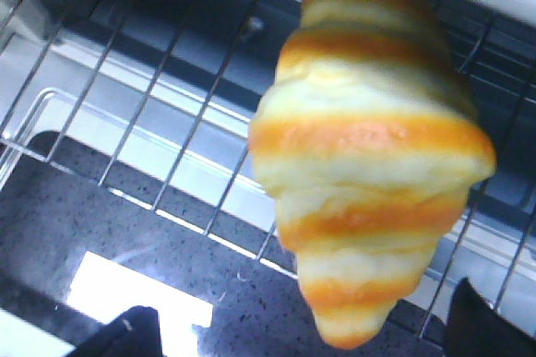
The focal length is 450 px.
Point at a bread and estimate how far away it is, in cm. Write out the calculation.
Pixel: (370, 149)
Edges: (273, 197), (475, 115)
Size in pixels = sqrt((475 - 273)^2 + (197 - 115)^2) = 218 px
Real size: about 7.1 cm
Distance = focal length * real size / size in pixels = 450 * 7.1 / 218 = 14.7 cm
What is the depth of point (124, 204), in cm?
25.6
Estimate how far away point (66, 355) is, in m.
0.09
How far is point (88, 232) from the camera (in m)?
0.25
